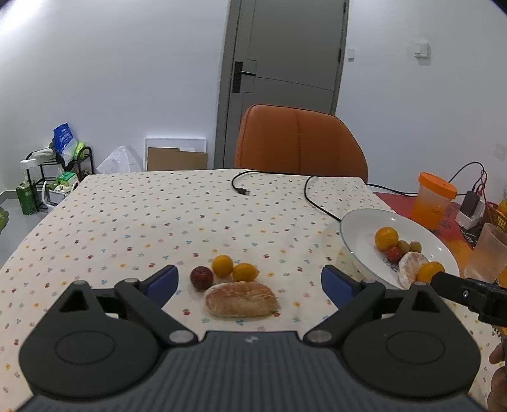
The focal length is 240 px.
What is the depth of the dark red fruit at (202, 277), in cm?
24.0
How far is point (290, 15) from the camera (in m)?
1.22
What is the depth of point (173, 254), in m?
0.28
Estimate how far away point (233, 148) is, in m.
1.67
